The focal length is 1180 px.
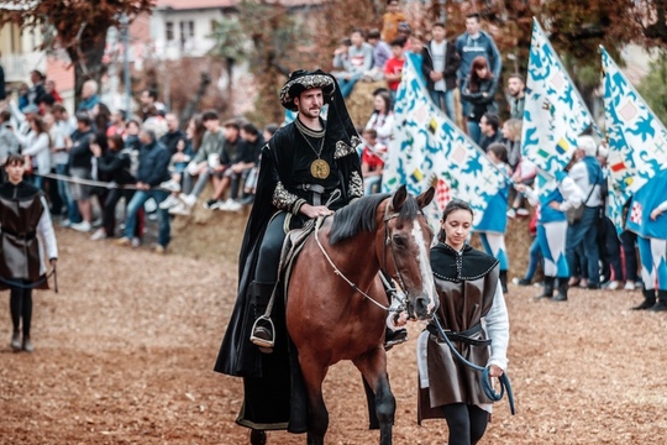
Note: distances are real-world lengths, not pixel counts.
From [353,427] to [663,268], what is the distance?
505 cm

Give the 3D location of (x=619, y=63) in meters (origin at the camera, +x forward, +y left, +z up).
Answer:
(22.96, -5.61, 3.11)

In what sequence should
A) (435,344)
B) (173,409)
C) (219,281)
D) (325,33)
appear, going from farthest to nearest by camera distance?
(325,33) > (219,281) > (173,409) > (435,344)

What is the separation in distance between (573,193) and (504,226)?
98 centimetres

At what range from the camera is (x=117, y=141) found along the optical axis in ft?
75.1

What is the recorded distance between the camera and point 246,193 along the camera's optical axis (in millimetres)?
21246

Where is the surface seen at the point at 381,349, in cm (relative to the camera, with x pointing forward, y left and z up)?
(819, -33, -88)

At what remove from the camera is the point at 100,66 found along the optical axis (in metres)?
27.1

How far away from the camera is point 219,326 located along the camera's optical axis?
16667 mm

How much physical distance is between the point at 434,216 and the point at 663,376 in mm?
5682

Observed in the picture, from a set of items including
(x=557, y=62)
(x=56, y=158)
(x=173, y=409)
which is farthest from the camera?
(x=56, y=158)

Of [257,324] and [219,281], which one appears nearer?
[257,324]

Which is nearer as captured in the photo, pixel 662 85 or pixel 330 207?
pixel 330 207

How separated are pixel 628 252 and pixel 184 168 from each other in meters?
9.84

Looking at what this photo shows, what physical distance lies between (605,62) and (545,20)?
23.0ft

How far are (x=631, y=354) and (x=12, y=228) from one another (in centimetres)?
735

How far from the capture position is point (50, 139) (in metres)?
24.1

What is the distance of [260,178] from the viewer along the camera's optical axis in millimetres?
8672

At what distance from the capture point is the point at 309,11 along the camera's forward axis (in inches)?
1509

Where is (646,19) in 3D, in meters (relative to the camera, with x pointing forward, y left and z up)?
(17.83, -4.77, 3.10)

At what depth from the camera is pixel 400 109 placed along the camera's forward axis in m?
16.4

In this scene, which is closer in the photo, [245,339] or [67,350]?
[245,339]

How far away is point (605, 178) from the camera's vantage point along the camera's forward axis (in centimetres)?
1563
